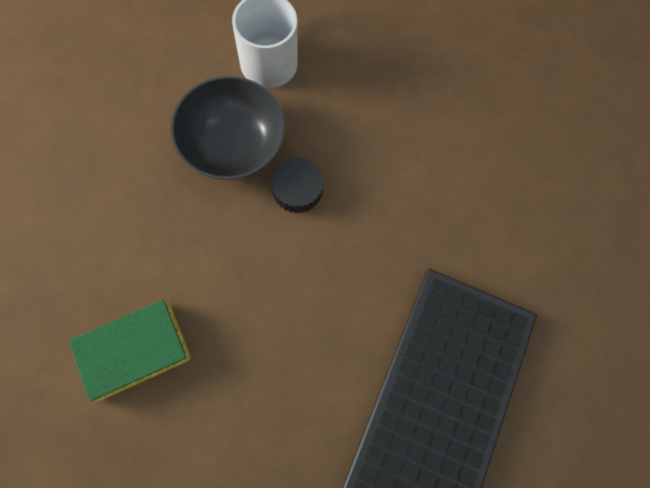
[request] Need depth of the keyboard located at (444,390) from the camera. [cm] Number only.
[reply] 56.5
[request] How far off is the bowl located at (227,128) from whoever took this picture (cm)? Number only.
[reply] 64.8
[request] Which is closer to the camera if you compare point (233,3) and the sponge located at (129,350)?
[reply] sponge located at (129,350)
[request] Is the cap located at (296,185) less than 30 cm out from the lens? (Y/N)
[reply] N
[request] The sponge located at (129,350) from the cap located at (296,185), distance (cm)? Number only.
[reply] 25.2
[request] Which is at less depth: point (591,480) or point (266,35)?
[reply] point (591,480)
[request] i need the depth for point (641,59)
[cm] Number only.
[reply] 70.2
